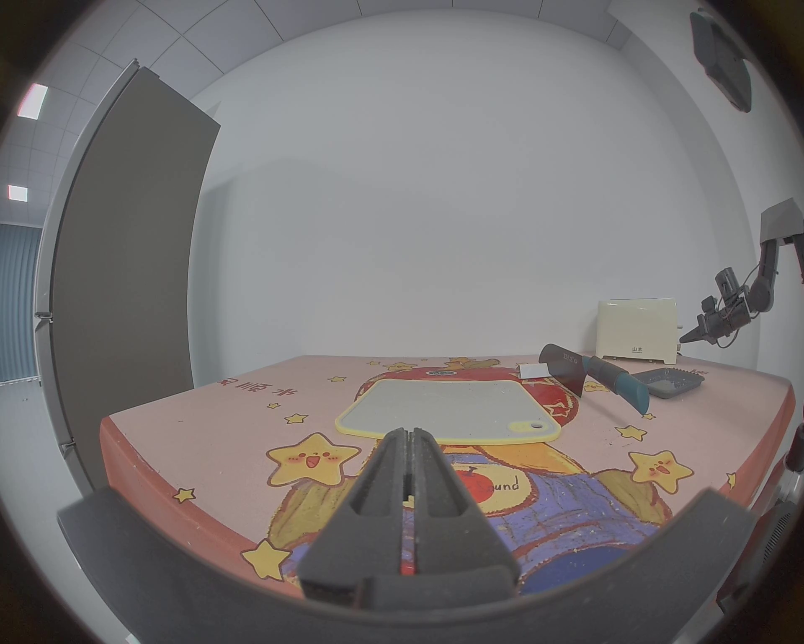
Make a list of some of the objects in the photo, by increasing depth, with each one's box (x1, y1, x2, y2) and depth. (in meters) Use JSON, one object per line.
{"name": "white cutting board", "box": [336, 379, 561, 445], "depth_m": 0.256}
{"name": "white block", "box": [519, 363, 550, 379], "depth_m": 0.374}

